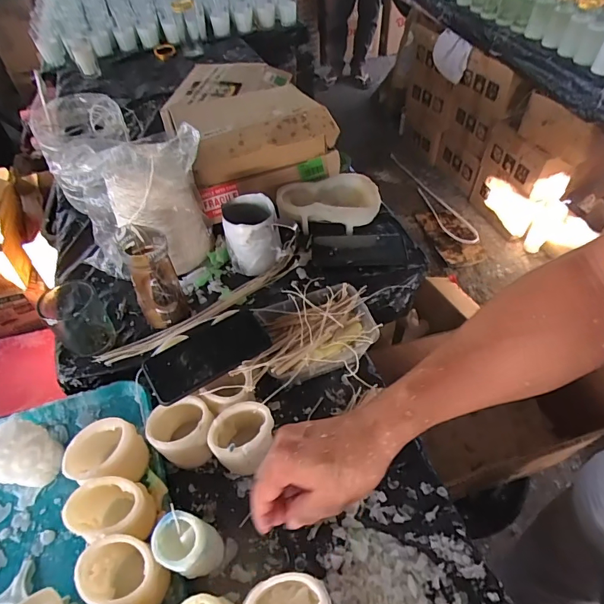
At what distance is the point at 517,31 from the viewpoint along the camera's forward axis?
1.45 metres

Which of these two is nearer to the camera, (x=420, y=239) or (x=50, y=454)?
(x=50, y=454)

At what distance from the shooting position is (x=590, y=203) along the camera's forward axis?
171.4 centimetres

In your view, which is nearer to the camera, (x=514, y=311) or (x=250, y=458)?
(x=514, y=311)

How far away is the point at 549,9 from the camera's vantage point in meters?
1.37

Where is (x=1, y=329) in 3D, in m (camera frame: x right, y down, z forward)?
(-1.054, 0.097, 1.466)

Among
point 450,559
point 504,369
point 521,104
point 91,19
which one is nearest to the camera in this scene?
point 504,369

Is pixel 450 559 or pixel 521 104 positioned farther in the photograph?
pixel 521 104

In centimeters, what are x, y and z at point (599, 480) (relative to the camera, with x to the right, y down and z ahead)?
(35.6, 21.3, 50.0)

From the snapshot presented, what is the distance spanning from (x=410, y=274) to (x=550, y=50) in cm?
121.0

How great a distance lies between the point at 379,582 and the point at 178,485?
0.26 metres

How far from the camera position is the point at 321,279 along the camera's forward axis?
0.67 meters

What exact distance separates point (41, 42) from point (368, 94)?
1.85m

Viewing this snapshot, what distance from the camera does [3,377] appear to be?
1.38m

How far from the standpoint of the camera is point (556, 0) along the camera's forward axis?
1.35 m

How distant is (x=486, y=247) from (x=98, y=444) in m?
1.67

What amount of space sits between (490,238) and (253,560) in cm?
166.5

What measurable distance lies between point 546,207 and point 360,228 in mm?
1243

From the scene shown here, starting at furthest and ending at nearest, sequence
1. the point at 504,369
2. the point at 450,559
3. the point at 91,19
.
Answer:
the point at 91,19, the point at 450,559, the point at 504,369

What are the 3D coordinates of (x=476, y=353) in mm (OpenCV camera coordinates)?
(145, 43, 347)

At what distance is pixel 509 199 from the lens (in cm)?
168.7

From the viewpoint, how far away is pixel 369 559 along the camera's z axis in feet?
1.54

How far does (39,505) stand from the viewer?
0.52 meters
